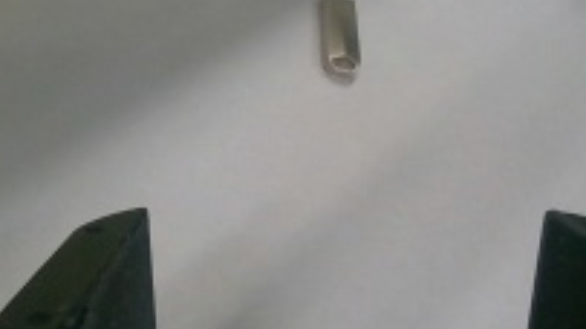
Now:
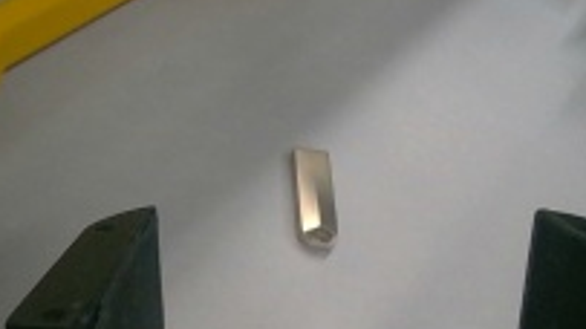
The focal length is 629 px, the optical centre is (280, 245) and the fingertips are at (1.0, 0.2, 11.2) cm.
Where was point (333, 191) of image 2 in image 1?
[357, 32]
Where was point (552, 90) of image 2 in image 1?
out of view
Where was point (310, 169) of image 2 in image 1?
[338, 12]
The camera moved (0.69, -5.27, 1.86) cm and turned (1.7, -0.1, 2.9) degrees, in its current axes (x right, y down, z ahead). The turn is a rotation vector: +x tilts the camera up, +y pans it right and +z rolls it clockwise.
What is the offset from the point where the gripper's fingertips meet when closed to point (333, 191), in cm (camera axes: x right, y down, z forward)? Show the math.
Match in image 1: (357, 32)
Lens distortion: small
With the camera's turn undone = (357, 32) rotated by (-1.7, 0.1, -2.9) degrees = (347, 49)
Parallax in y = 49 - 191 = -142 px
Pixels from centre = 49 - 245 = -196 px
Depth = (focal length * move down - pixels from centre * move ahead) / parallax = (629 * (-5.27) - (-196) * 1.86) / (-142) = (-3314.83 - (-364.56)) / (-142) = -2950.27 / (-142) = 20.8 cm
Right of the camera = (x - centre x) * depth / focal length = (333 - 280) * 20.8 / 629 = 1.8 cm
Down from the camera = (y - centre y) * depth / focal length = (191 - 245) * 20.8 / 629 = -1.8 cm
Offset = (right, down, depth) - fingertips = (1.8, -1.8, 20.8) - (1.0, 0.2, 11.2) = (0.8, -2.0, 9.6) cm
Would closing now pinch that exact spot? no
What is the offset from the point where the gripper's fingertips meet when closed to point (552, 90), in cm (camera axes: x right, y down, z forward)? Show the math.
Match in image 1: out of view, so can't triangulate
Depth by eye: about 27.6 cm
Right of the camera = (x - centre x) * depth / focal length = (552 - 280) * 27.6 / 629 = 11.9 cm
Down from the camera = (y - centre y) * depth / focal length = (90 - 245) * 27.6 / 629 = -6.8 cm
Offset = (right, down, depth) - fingertips = (11.9, -6.8, 27.6) - (1.0, 0.2, 11.2) = (10.9, -7.0, 16.4) cm
Would closing now pinch that exact spot? no
